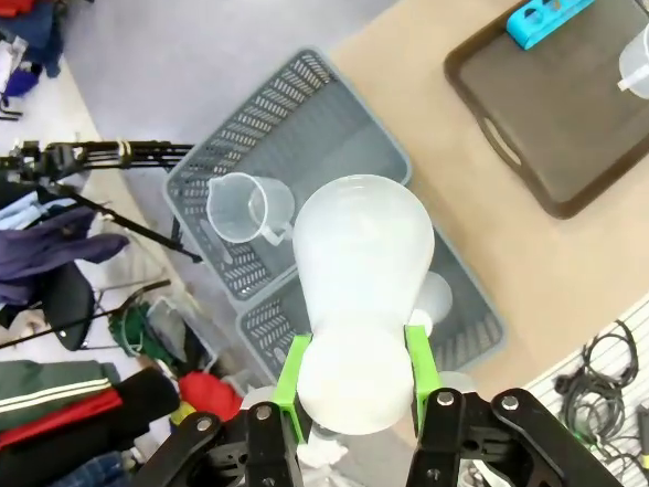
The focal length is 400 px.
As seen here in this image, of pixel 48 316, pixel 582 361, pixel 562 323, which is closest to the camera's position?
pixel 562 323

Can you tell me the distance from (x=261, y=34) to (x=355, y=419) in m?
1.768

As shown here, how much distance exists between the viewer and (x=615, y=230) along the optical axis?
48.5 centimetres

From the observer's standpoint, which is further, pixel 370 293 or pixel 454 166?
pixel 454 166

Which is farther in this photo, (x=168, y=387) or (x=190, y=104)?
(x=190, y=104)

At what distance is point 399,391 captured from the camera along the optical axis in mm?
118

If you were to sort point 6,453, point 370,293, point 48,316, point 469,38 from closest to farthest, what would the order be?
point 370,293 → point 469,38 → point 6,453 → point 48,316

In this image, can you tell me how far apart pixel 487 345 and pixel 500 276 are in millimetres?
131

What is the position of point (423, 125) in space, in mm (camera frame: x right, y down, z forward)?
(145, -174, 561)

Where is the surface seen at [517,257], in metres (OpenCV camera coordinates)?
(0.281, 0.021, 0.540)

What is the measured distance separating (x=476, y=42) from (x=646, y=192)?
34.2 cm

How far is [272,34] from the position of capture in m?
1.559

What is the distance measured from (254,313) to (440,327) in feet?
0.923

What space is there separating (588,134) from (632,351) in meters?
0.438

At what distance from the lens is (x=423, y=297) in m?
0.514

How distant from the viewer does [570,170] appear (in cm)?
49.6

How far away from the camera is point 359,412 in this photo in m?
0.120

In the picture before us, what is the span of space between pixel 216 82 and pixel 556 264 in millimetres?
1603

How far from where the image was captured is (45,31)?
1.734 metres

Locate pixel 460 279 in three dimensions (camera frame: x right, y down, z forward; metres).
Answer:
(0.200, 0.053, 0.566)

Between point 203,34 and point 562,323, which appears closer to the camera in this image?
point 562,323

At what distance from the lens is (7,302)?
1.394 meters

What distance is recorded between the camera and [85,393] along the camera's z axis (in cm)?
102.9
